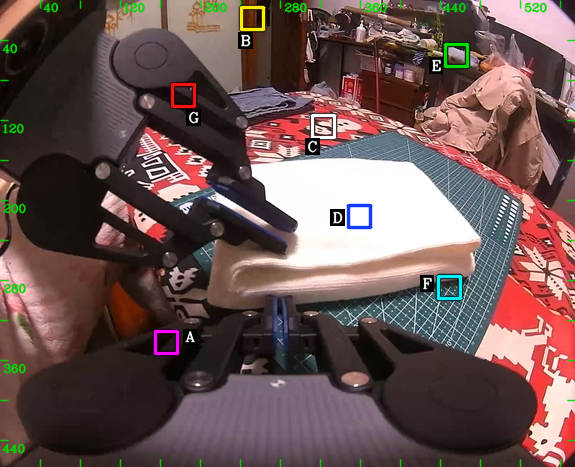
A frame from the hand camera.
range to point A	0.075 m
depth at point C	0.466 m
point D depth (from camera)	0.186 m
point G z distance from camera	0.114 m
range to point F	0.187 m
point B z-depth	1.496 m
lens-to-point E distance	0.993 m
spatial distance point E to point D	1.623 m
